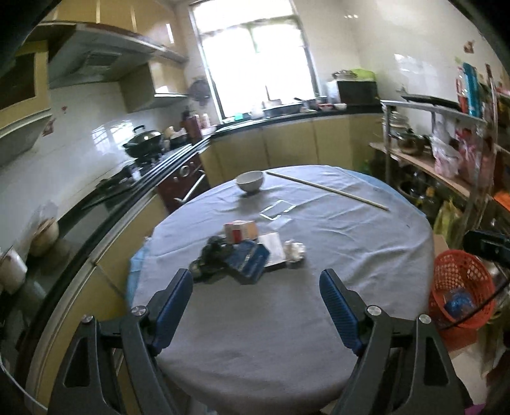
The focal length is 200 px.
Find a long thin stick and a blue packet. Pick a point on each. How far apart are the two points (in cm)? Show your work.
Long thin stick: pixel (329, 189), depth ≈ 61.4 cm
Blue packet: pixel (250, 260), depth ≈ 37.8 cm
Gap across the image ≈ 31.1 cm
Depth gap = 61.4 - 37.8 = 23.6 cm
Total distance = √(gap across the image² + depth gap²) = √(31.1² + 23.6²) = 39.0 cm
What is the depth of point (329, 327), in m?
0.26
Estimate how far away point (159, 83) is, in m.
1.15
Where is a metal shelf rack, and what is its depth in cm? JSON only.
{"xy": [387, 139], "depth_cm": 87.9}
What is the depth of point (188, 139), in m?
1.68
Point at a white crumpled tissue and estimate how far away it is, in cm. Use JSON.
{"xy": [295, 251], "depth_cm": 38.8}
